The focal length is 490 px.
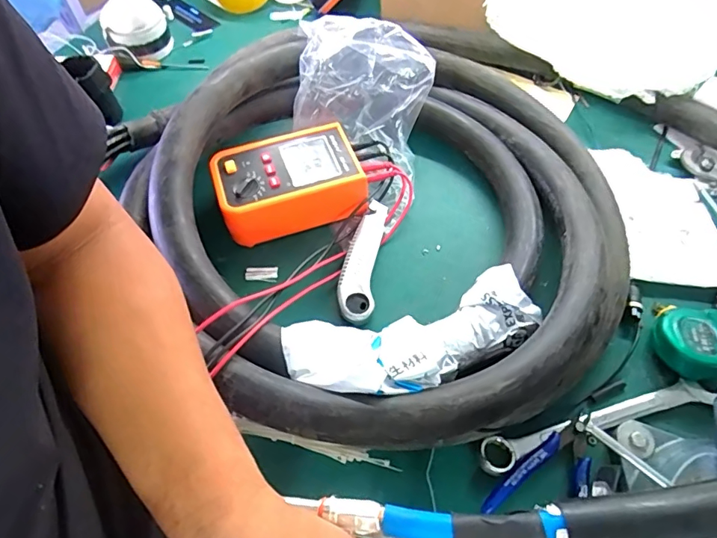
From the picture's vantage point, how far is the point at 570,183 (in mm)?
536

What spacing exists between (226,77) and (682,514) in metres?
0.562

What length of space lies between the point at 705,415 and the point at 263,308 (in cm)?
41.0

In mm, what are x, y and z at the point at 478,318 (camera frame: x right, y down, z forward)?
(109, 45, 440)

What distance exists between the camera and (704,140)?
1.997 ft

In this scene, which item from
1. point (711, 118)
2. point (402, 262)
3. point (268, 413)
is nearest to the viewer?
point (268, 413)

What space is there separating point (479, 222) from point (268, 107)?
12.09 inches

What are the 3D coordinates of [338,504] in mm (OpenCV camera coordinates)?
(-12, 135, 282)

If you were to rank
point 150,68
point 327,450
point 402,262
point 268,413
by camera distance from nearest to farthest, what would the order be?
1. point 268,413
2. point 327,450
3. point 402,262
4. point 150,68

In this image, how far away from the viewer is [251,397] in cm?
36.8

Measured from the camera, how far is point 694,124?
0.608 m

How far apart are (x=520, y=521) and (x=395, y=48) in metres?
0.518

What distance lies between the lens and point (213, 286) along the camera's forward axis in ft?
1.416

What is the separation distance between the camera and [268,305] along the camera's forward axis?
43.8 centimetres

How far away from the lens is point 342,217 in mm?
562

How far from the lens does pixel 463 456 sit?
0.407 metres

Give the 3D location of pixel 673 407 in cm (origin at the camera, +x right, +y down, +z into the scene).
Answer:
(28.2, 12.4, 43.4)

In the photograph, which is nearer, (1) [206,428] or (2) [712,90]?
(1) [206,428]

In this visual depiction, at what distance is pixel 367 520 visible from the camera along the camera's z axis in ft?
0.893

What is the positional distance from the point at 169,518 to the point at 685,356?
43.4cm

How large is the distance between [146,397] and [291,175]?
1.032 ft

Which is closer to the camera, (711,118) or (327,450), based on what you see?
(327,450)

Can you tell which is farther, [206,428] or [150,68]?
[150,68]
